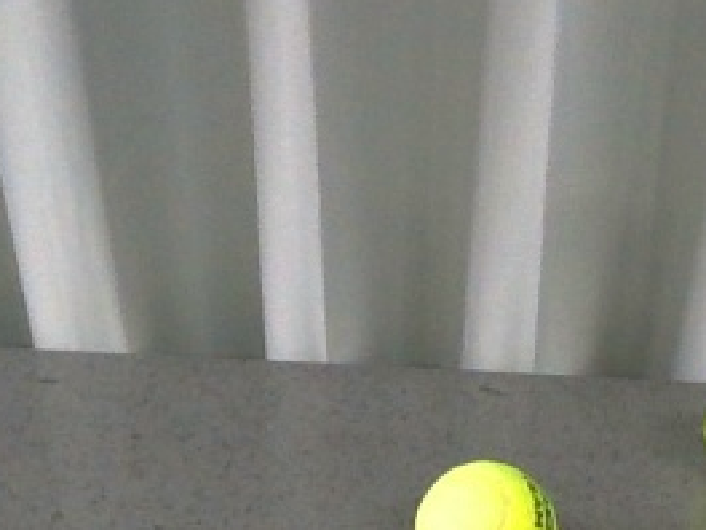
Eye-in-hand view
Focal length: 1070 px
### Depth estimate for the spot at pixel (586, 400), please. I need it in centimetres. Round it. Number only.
68

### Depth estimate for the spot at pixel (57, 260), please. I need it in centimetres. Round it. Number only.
70

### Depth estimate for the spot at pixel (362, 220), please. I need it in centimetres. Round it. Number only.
68

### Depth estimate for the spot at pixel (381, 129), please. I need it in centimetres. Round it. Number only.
66

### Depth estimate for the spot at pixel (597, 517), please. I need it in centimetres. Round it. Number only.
56

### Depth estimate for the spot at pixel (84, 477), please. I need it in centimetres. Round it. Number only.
59

